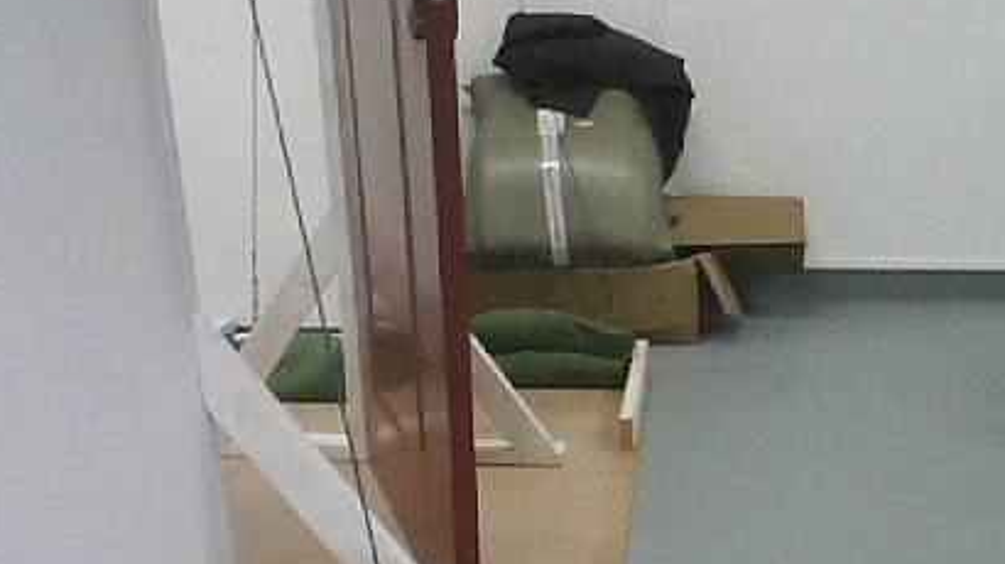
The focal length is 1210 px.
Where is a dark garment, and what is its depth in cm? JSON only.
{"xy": [562, 57], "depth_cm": 357.0}
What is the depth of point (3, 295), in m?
1.184
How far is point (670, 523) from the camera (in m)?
2.399
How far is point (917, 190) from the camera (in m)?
3.929
